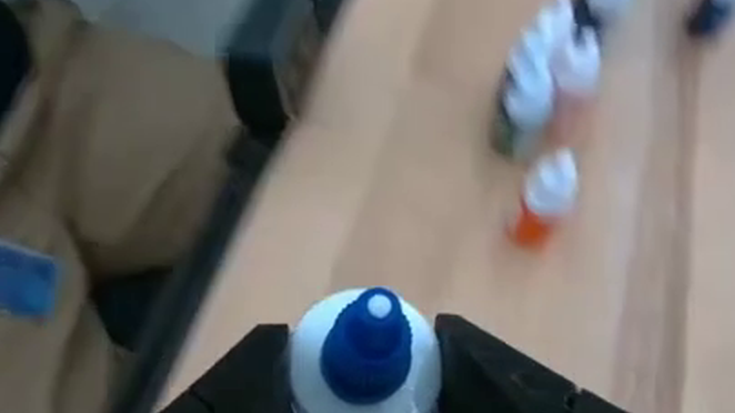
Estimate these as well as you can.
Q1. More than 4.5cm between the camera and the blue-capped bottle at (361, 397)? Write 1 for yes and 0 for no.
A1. 1

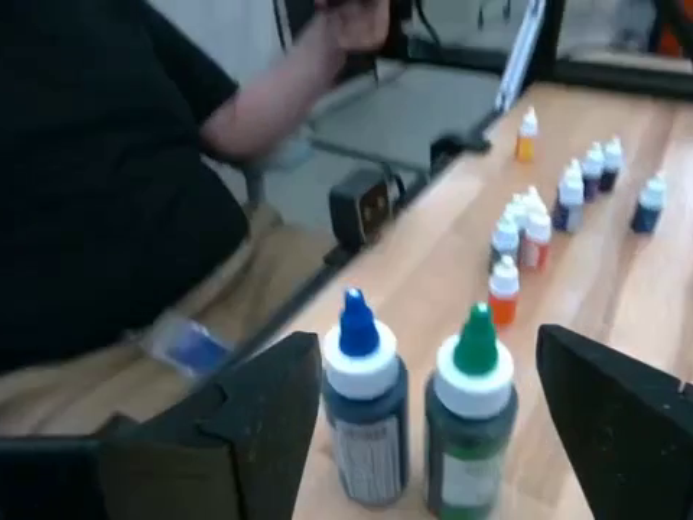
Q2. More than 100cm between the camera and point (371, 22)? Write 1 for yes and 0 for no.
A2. 0

